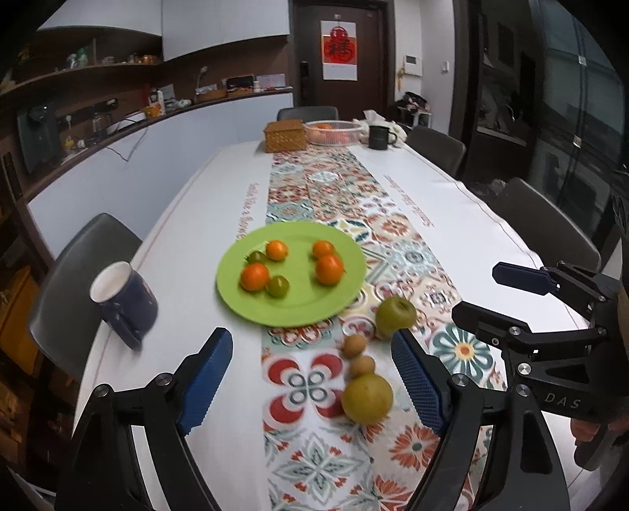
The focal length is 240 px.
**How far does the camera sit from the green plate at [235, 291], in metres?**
~0.321 m

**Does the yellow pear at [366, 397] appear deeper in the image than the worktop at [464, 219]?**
no

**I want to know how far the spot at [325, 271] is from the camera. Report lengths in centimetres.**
~31.7 cm

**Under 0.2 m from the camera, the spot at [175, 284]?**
no

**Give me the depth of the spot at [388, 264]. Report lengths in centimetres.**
~37.0 cm

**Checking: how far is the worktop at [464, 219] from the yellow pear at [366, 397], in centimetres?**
~47.6 cm

